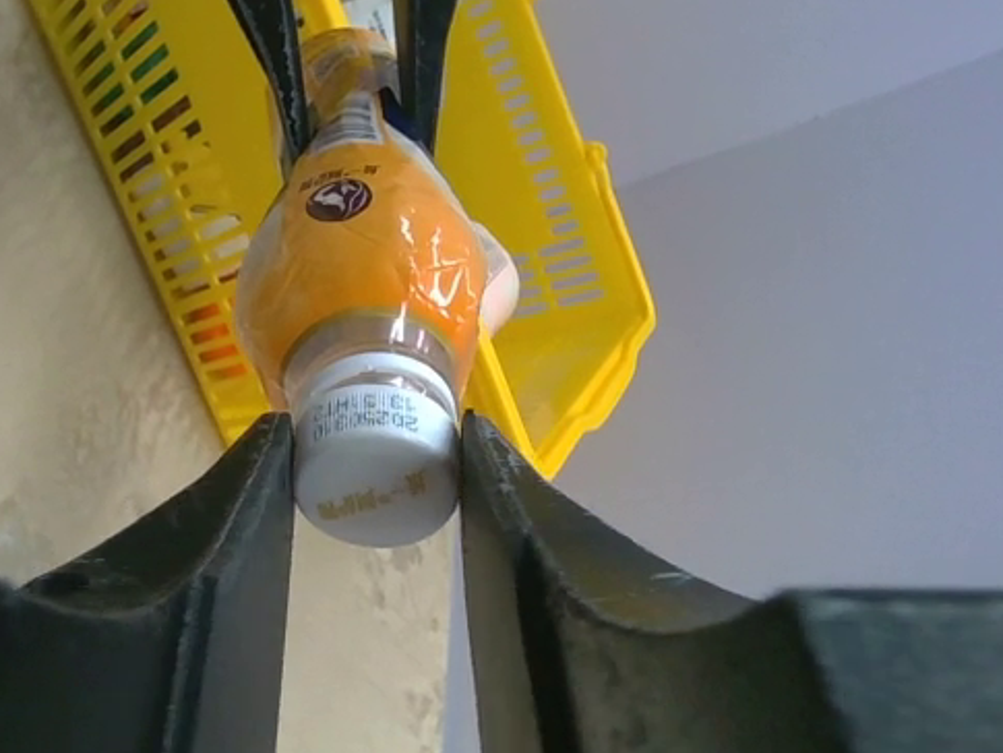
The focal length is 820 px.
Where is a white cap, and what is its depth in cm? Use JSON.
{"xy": [375, 441], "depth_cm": 13.4}
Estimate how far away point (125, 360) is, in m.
0.532
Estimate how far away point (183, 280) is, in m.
0.539
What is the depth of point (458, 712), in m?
0.711
